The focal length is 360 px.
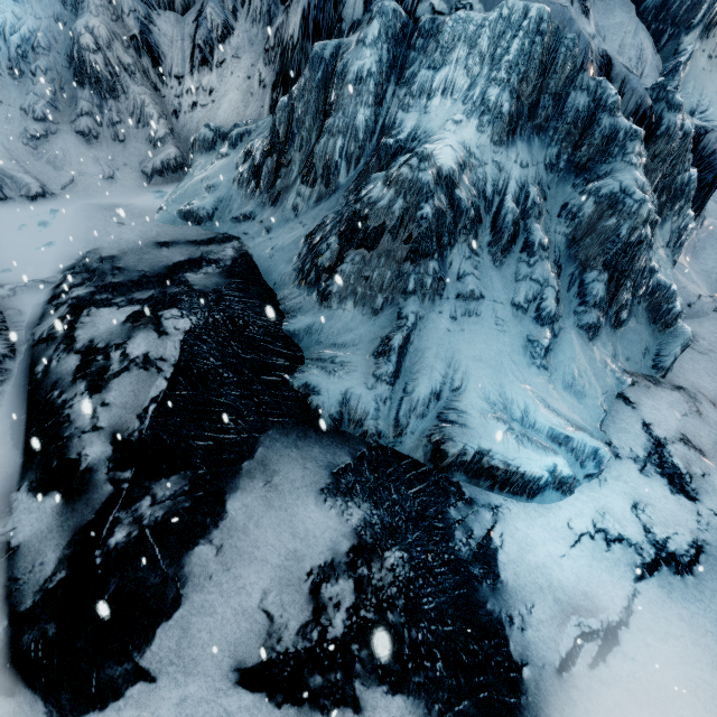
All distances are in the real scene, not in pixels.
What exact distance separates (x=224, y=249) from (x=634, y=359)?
31.9 ft

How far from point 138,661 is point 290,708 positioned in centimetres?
171

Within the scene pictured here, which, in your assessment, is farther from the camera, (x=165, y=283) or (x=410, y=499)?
(x=165, y=283)

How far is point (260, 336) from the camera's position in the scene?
641 centimetres

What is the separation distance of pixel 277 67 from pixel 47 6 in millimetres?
6313

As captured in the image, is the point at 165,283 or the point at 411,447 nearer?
the point at 411,447

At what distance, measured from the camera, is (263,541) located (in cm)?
461

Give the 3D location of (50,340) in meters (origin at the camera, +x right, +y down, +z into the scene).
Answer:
(-5.28, -0.32, 6.15)

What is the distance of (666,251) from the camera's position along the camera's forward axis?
962cm

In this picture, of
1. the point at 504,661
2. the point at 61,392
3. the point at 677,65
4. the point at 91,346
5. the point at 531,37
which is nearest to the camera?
the point at 504,661

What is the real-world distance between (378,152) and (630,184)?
498 cm

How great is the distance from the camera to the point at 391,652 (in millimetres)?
4023

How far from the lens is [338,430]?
6094 millimetres

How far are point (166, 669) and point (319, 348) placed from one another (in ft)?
15.9

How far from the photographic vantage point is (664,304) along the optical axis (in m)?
8.23

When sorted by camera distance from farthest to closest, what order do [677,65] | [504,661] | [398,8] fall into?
[677,65] > [398,8] > [504,661]

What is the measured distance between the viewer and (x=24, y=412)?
18.6 ft

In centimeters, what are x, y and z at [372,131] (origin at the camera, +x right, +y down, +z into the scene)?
(30, -491, 775)

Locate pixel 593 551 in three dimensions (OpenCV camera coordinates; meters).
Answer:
(3.71, 3.06, 5.67)

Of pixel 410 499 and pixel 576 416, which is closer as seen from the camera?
pixel 410 499

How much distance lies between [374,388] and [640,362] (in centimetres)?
649

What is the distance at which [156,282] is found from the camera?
7.05m

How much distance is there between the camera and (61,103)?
31.4 feet
